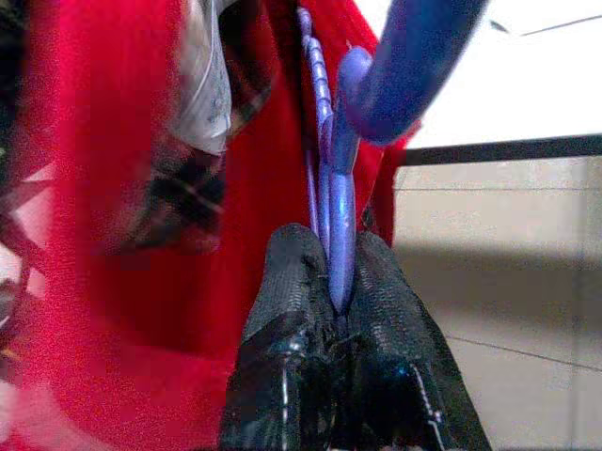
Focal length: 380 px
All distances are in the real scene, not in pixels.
The direct distance between the point at x=592, y=43 and the point at x=317, y=298 works out to 37 cm.
The z-distance from the camera to the point at x=269, y=250 is 8 cm.
The point at x=587, y=356 has a depth from the camera of 78 cm.
The photo places the point at x=372, y=265 at a depth of 7 cm.
The range from the camera to the point at x=317, y=298 is 7 cm.
Judging by eye, the point at x=275, y=254 is 8 cm from the camera.
